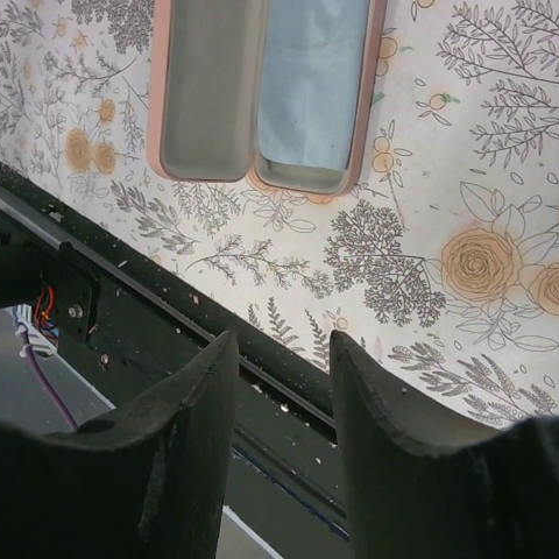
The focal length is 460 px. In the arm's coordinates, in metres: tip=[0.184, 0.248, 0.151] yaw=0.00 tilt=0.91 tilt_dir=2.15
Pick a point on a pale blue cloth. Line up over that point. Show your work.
Pale blue cloth: pixel (313, 35)
Spot straight below the gripper: (422, 288)
Gap right in the image ≈ -0.064 m
Gap up in the image ≈ 0.146 m
Image right, in the arm's axes = (cos(yaw), sin(yaw)) = (cos(0.00), sin(0.00)) = (1.000, 0.000)
Image up, in the arm's axes = (-sin(yaw), cos(yaw)) = (0.000, 1.000)
Move = gap right × image right + gap up × image up = -0.064 × (1.000, 0.000) + 0.146 × (0.000, 1.000) = (-0.064, 0.146) m
New position = tip + move = (0.184, 0.248) + (-0.064, 0.146) = (0.120, 0.394) m
Distance to move = √((-0.064)² + 0.146²) = 0.159 m
Lined up already (within 0.02 m)? 0.159 ≥ 0.02, so no
